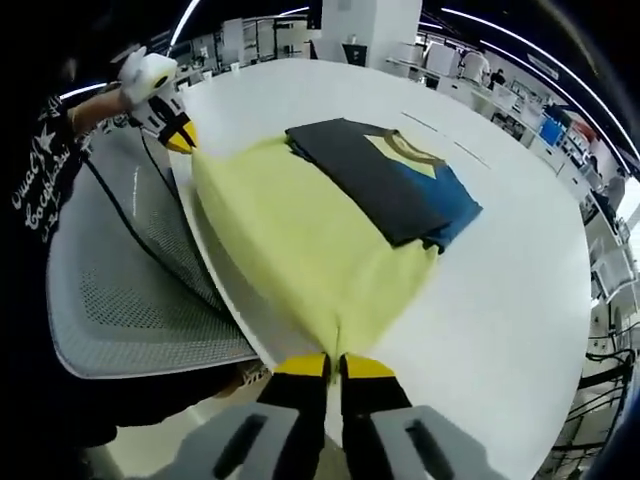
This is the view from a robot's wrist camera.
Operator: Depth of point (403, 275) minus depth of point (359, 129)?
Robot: -15.0 cm.
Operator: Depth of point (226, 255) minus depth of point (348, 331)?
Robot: 3.5 cm.
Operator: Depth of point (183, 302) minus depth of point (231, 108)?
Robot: -29.7 cm.
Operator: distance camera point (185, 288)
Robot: Point (185, 288) sits about 17.8 cm away.
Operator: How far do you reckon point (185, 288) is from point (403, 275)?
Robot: Roughly 22.9 cm in a straight line.
